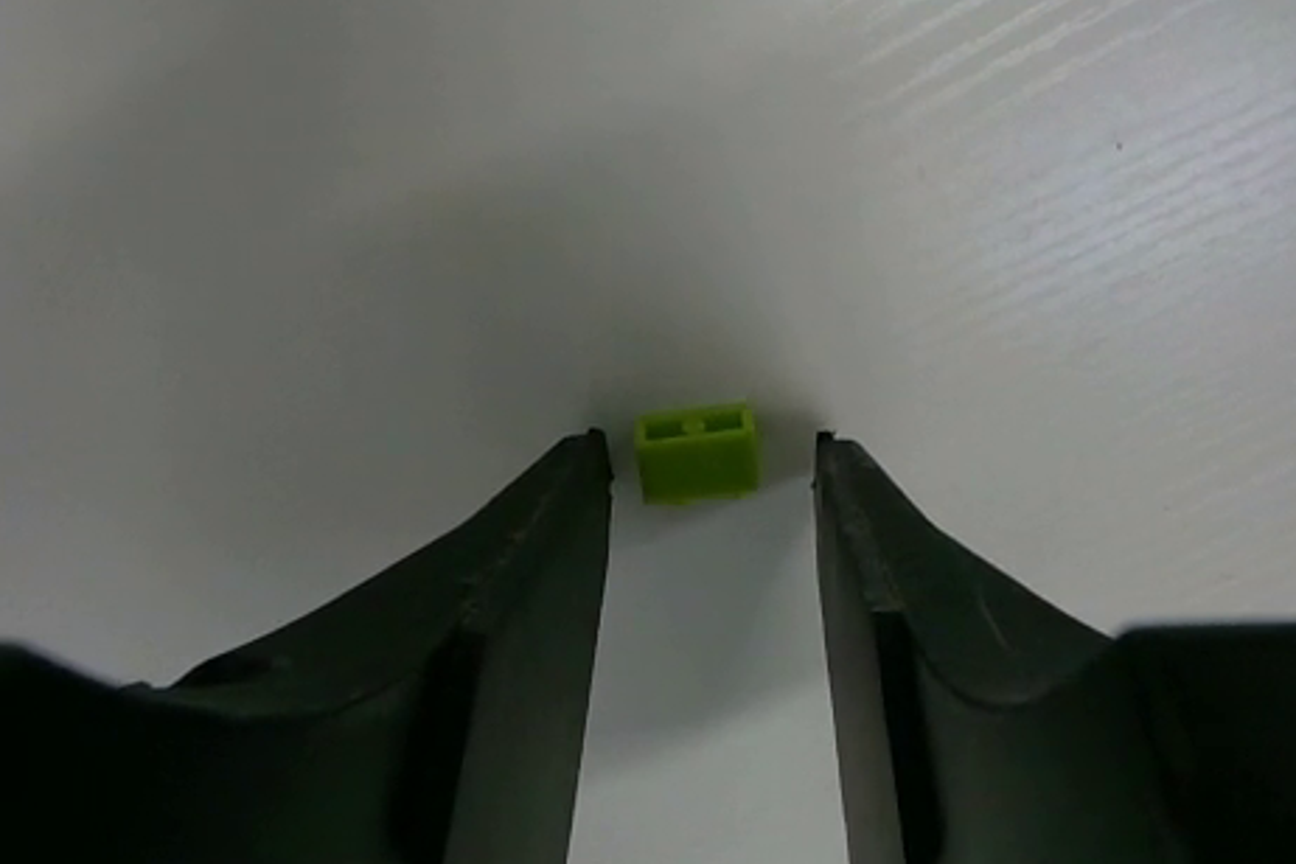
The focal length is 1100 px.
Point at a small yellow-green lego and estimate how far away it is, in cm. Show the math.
Position in the image: (697, 450)
Endpoints: (637, 462), (759, 447)
Span in pixels = √((759 − 637)² + (462 − 447)²) = 123 px
Real span ≈ 1.6 cm
Depth = focal length × real span ÷ span in pixels = 1100 × 1.6 ÷ 123 = 14.3 cm
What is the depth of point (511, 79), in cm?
12.8
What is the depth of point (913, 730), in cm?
6.3
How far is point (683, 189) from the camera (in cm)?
13.6
